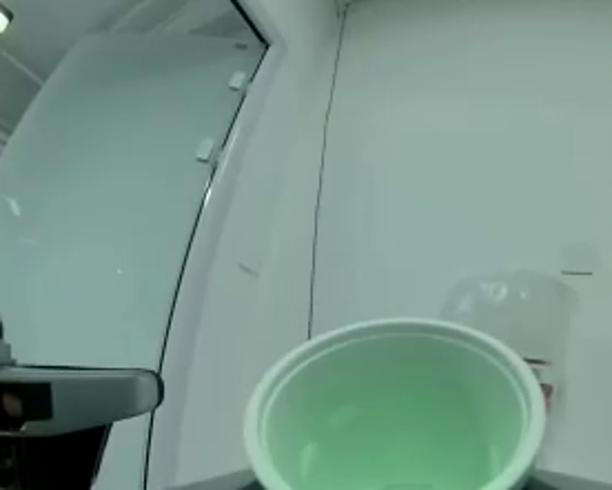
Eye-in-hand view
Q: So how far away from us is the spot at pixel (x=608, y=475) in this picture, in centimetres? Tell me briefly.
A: The spot at pixel (x=608, y=475) appears at a camera distance of 44 centimetres.
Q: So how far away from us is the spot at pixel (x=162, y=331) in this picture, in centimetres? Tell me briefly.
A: The spot at pixel (x=162, y=331) appears at a camera distance of 93 centimetres.
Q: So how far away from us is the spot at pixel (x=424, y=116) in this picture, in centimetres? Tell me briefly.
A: The spot at pixel (x=424, y=116) appears at a camera distance of 116 centimetres.
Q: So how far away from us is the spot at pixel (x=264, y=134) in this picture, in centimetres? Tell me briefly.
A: The spot at pixel (x=264, y=134) appears at a camera distance of 129 centimetres.
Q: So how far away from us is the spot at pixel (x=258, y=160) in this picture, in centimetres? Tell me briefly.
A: The spot at pixel (x=258, y=160) appears at a camera distance of 126 centimetres.
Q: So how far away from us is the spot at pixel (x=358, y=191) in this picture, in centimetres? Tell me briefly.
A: The spot at pixel (x=358, y=191) appears at a camera distance of 115 centimetres.
